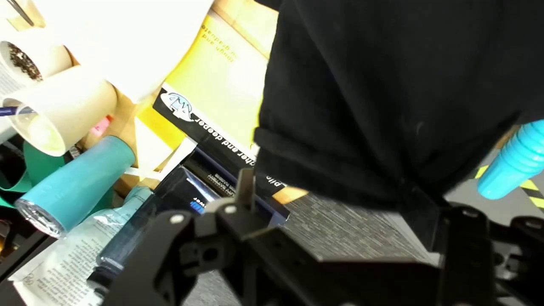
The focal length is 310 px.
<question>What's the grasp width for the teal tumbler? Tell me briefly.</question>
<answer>In reality, the teal tumbler is 3.3 inches wide.</answer>
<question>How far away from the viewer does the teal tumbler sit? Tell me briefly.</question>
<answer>The estimated depth of the teal tumbler from the camera is 19.8 inches.</answer>
